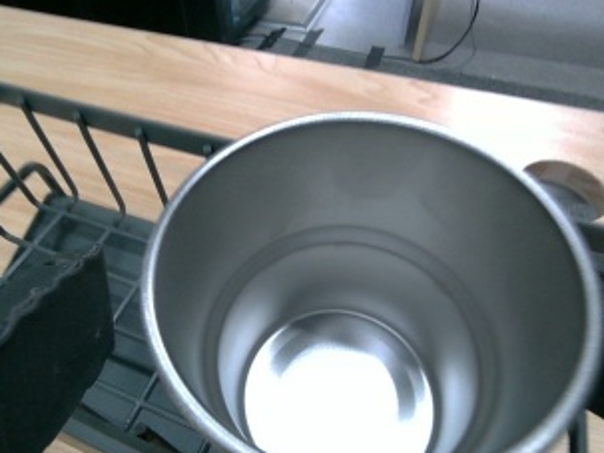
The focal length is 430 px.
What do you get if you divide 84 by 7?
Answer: 84 divided by 7 is 12.
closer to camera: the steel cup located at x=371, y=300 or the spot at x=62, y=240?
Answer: the steel cup located at x=371, y=300
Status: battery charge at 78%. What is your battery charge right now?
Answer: My battery charge is 78%.
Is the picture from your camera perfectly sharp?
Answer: No, the picture looks somewhat soft and grainy.
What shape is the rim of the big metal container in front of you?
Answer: The rim is round.
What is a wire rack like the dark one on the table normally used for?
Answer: It is normally used for holding or draining things such as dishes.
